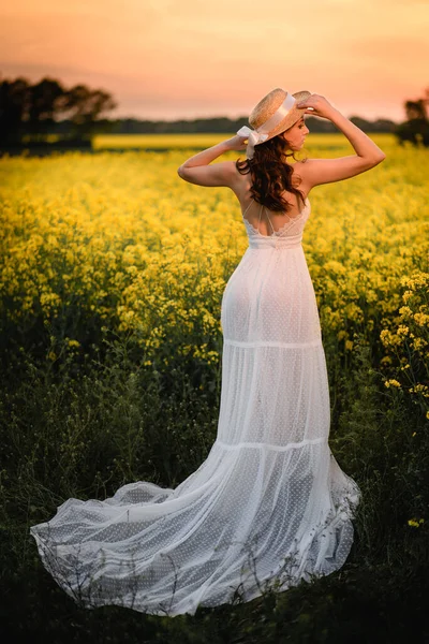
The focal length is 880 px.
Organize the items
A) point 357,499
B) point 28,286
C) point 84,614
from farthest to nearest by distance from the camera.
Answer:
point 28,286, point 357,499, point 84,614

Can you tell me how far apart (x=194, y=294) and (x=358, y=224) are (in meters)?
3.31

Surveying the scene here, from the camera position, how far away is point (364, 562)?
438 centimetres

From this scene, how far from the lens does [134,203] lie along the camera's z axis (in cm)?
1097

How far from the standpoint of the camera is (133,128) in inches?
1442

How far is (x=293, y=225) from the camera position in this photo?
14.4 feet

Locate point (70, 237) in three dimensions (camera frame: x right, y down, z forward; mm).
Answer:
(-1387, -810, 8438)

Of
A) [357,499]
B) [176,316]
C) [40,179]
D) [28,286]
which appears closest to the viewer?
[357,499]

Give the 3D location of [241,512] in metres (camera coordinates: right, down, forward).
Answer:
(0.14, 0.97, 4.47)

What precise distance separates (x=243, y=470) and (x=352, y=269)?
133 inches

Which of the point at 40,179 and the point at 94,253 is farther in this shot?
the point at 40,179

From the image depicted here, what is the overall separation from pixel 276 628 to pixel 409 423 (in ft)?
6.35

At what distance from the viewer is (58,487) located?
5.36m

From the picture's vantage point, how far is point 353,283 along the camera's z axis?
272 inches

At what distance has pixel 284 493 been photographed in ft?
14.7

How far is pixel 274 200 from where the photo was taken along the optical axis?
4254mm

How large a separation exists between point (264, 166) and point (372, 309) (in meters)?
2.84

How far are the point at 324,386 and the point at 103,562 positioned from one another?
4.68 ft

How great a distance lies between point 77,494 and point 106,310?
2338 millimetres

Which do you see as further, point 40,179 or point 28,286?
point 40,179

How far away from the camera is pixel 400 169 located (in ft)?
63.6

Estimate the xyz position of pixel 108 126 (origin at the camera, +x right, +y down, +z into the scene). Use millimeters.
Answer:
(-4252, -7878, 35312)

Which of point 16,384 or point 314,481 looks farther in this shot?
point 16,384
